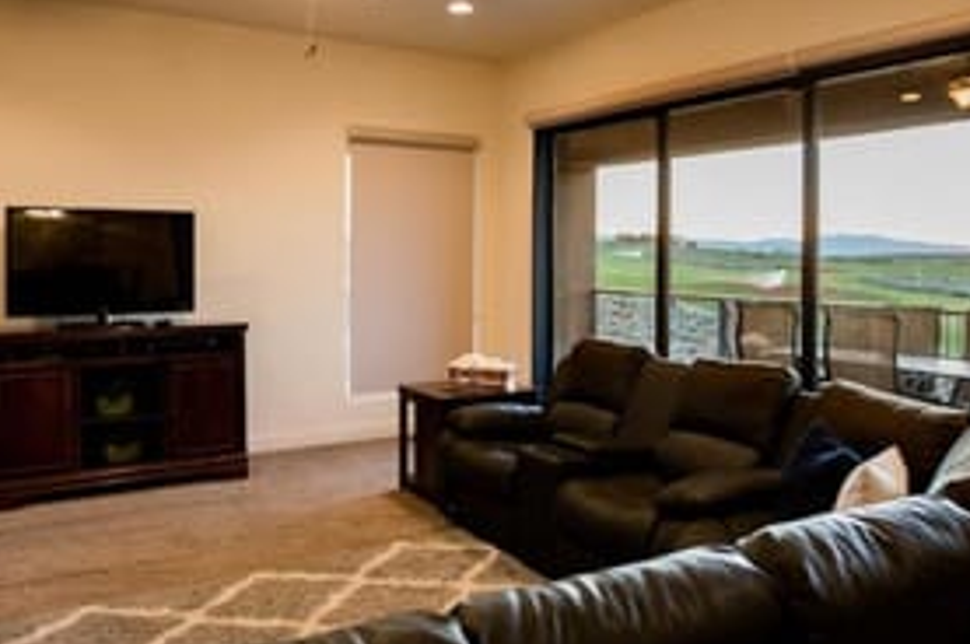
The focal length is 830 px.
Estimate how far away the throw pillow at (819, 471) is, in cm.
264.5
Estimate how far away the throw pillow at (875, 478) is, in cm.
231.0
